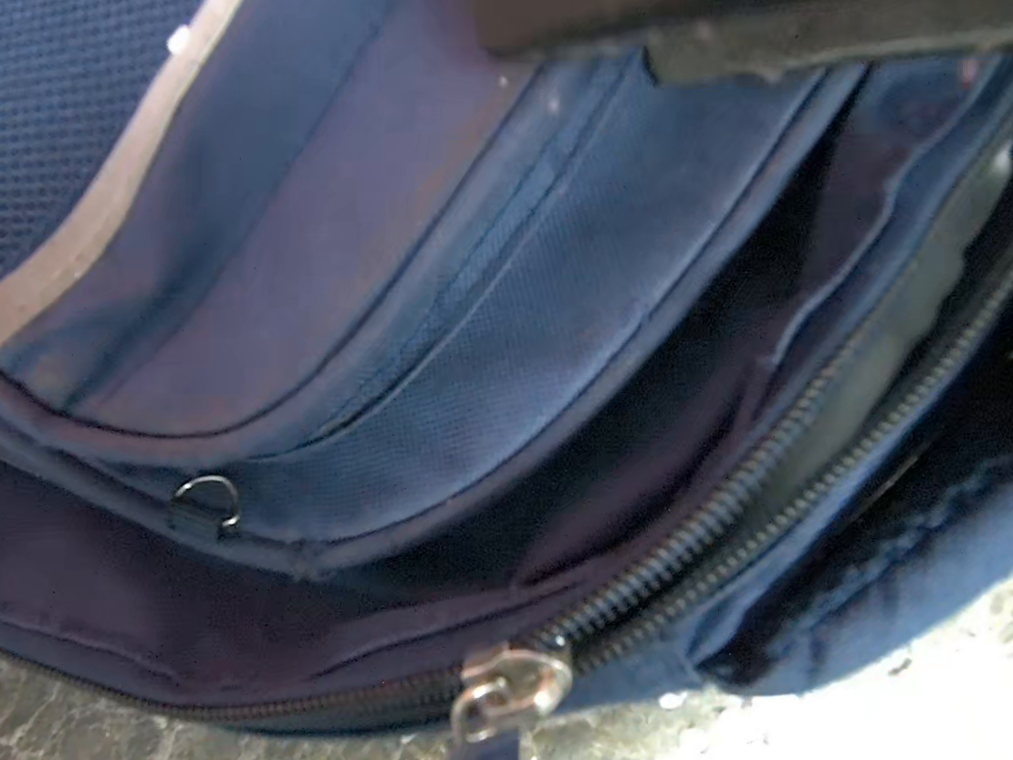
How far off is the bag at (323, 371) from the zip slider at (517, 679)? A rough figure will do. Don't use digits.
Five centimetres.

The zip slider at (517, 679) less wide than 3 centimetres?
Yep.

